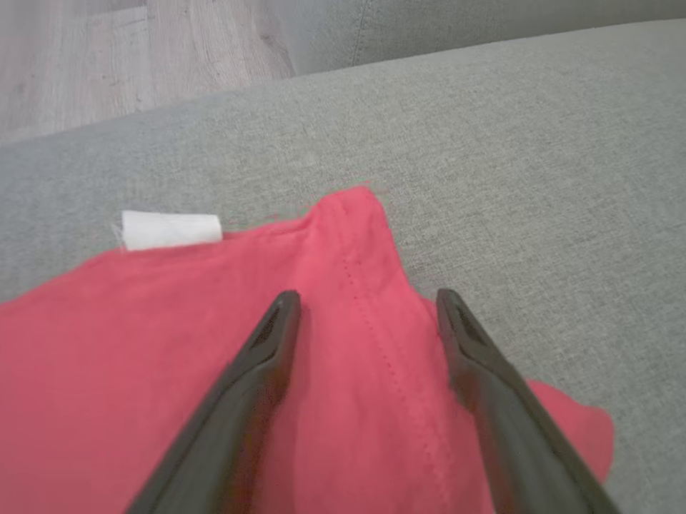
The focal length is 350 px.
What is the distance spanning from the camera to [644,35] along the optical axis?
0.805ft

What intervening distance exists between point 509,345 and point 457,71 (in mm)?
174

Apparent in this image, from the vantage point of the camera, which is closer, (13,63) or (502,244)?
(502,244)

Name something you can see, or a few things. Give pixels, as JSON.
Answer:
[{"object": "red-and-white shirt", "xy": [87, 371]}]

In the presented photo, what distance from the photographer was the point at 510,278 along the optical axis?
150 mm

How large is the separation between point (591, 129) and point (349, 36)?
0.916ft

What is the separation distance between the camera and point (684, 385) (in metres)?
0.130

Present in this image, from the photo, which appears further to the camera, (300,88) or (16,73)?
(16,73)

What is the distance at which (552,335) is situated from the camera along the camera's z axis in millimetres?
139

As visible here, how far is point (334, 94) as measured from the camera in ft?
0.688

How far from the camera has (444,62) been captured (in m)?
0.224

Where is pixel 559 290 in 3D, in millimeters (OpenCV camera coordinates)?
(96, 15, 147)

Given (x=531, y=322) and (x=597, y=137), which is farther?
(x=597, y=137)

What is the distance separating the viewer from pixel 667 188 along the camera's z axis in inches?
6.77

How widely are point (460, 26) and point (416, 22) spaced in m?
0.052

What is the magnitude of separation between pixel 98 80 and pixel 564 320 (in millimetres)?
896

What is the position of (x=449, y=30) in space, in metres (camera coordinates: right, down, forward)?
(0.114, -0.244, 0.374)

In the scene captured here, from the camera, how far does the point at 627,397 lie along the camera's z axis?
0.128 m
